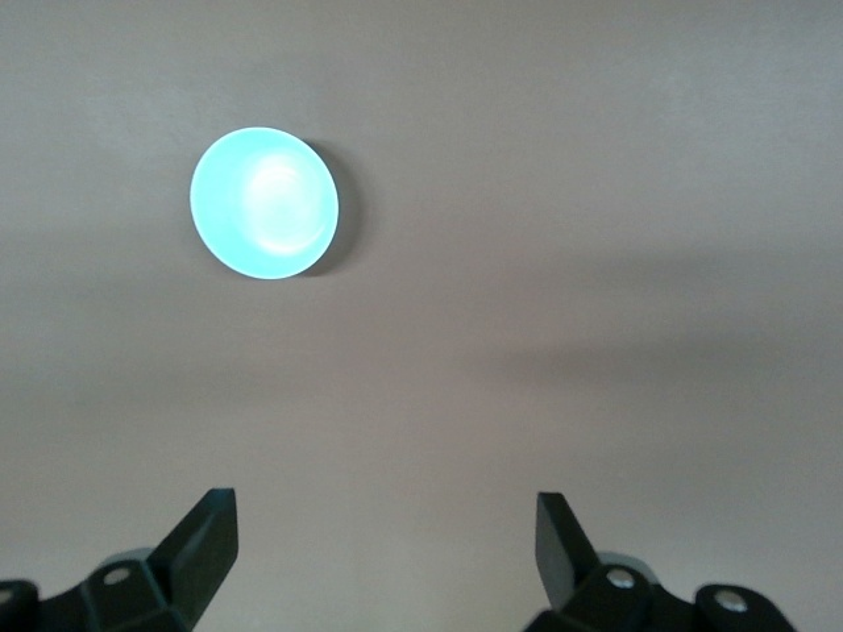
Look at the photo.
The physical width of the light blue bowl comes out to 12.0 cm.
